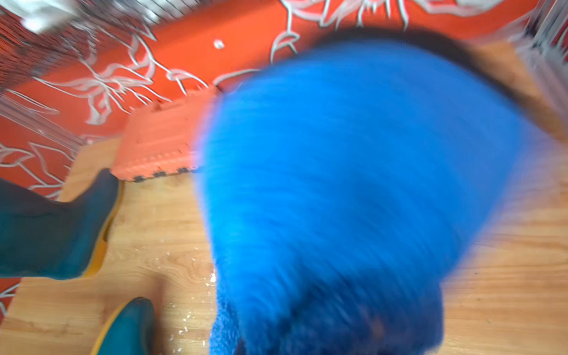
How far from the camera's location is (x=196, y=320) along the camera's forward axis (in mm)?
411

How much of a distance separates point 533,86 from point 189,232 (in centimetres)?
65.6

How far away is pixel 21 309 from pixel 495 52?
44.55 inches

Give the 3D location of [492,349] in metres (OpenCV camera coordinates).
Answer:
(0.238, 0.182, 0.281)

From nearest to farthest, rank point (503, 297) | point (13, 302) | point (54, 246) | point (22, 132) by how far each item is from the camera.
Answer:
point (503, 297), point (54, 246), point (13, 302), point (22, 132)

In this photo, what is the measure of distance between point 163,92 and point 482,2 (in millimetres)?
724

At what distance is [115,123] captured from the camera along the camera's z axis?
721 millimetres

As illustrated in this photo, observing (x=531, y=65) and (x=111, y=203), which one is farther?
(x=111, y=203)

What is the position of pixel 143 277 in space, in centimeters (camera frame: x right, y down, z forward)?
(-28.3, 18.7, 48.5)

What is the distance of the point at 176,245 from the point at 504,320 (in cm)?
51.6

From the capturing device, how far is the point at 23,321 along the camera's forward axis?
0.551m

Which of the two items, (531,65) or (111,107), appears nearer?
(531,65)

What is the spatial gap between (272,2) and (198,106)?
10.49 inches

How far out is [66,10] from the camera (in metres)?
0.257

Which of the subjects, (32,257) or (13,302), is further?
(13,302)

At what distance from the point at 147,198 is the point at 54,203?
0.173 metres

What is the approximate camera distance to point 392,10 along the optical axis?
0.454m

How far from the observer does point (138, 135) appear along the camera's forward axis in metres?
0.601

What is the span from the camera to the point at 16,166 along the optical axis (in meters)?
0.658

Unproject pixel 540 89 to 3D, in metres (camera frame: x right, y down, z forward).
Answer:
(0.414, -0.132, 0.383)

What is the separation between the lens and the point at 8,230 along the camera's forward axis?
409 millimetres

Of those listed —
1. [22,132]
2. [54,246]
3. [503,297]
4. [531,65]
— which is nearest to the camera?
[503,297]

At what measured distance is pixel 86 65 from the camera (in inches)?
21.87
